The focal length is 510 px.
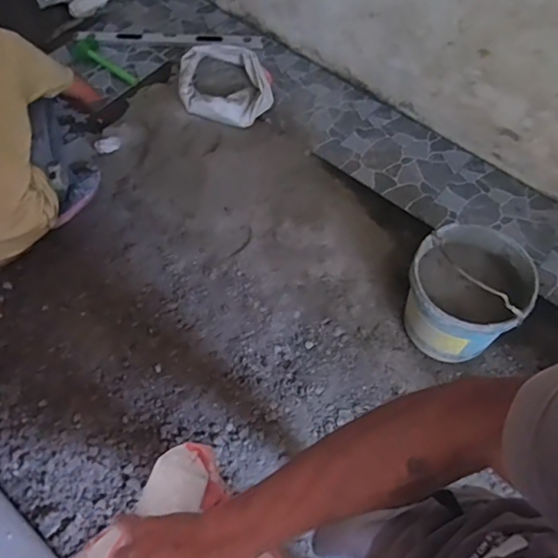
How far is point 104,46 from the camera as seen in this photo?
2.037 metres

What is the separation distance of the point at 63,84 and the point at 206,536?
136.7 centimetres

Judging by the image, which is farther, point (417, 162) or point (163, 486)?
point (417, 162)

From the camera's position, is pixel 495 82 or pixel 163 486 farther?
pixel 495 82

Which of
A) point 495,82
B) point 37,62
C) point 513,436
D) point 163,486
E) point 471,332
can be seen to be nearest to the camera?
point 513,436

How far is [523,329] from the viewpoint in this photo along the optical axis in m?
1.542

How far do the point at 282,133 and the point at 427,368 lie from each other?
3.105 ft

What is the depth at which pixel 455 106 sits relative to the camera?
5.588ft

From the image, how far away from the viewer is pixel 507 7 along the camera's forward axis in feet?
4.416

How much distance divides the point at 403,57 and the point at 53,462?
1.610m

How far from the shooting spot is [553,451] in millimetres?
281

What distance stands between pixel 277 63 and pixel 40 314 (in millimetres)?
1251

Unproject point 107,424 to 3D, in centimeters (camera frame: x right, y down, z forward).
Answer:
(-46.3, 39.3, 138.0)

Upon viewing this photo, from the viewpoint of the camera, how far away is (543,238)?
166.8 centimetres

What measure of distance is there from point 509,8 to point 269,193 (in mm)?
832

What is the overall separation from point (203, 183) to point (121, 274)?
409 mm

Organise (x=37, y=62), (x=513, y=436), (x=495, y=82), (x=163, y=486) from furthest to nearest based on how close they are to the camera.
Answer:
(x=495, y=82) > (x=37, y=62) > (x=163, y=486) > (x=513, y=436)

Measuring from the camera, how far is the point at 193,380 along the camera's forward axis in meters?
1.477

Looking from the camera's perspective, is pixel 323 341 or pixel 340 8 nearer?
pixel 323 341

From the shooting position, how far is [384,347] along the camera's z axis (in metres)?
1.511

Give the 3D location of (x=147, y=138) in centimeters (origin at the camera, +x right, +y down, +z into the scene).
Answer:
(-46.5, -49.7, 181.1)

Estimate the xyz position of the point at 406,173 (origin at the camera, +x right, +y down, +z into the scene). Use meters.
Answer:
(0.437, -0.361, 1.756)

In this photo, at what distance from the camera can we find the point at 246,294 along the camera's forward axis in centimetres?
159.6
